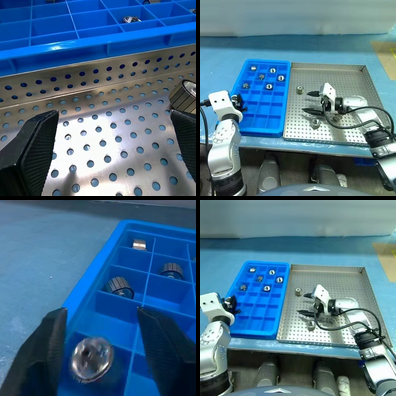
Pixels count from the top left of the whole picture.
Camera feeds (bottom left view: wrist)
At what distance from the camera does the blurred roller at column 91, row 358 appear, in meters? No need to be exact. 0.12 m
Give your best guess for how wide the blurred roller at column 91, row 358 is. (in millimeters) 31 mm
